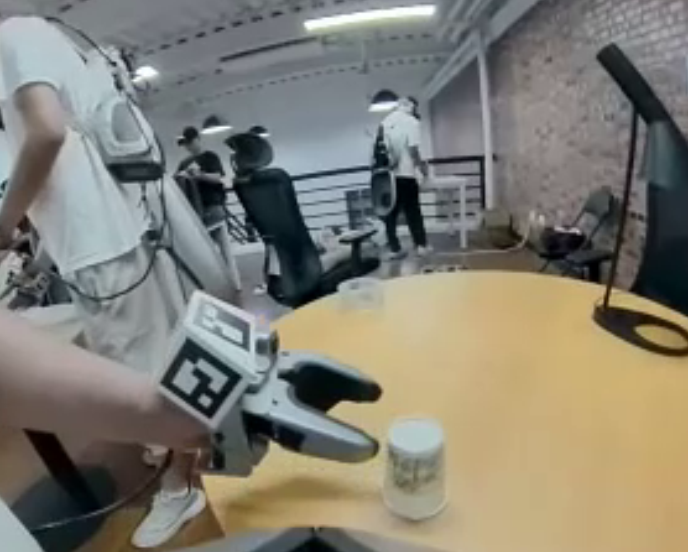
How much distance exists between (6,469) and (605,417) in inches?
100.33

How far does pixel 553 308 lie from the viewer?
0.781 m

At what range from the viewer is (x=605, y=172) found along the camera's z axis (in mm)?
2361

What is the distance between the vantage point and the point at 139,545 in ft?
3.247

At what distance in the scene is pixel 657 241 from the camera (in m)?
1.210

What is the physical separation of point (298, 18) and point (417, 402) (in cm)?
510.6

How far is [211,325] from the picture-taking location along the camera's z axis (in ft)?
0.887

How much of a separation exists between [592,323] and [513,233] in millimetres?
3854

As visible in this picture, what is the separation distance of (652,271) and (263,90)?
543.1 cm

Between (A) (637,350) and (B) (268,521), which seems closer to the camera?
(B) (268,521)

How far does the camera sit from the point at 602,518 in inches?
11.26

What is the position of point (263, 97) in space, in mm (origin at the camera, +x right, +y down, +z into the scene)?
(-1148, -2650, 5337)

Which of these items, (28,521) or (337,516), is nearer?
(337,516)

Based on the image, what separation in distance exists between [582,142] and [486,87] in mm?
2196

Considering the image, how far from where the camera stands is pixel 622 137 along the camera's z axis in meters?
2.110

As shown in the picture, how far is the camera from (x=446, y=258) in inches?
143.94

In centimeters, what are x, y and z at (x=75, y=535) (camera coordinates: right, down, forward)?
(-108.1, 99.5, 105.0)

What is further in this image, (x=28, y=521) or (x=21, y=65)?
(x=28, y=521)

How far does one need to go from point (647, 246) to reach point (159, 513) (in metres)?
2.142

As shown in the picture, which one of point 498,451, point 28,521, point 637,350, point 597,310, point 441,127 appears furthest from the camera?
point 441,127

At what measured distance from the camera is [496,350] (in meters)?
0.637

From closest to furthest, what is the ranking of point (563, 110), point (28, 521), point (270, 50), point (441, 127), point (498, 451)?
point (498, 451), point (28, 521), point (563, 110), point (270, 50), point (441, 127)

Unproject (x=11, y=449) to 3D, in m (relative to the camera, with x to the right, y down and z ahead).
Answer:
(-1.965, 0.934, 1.570)
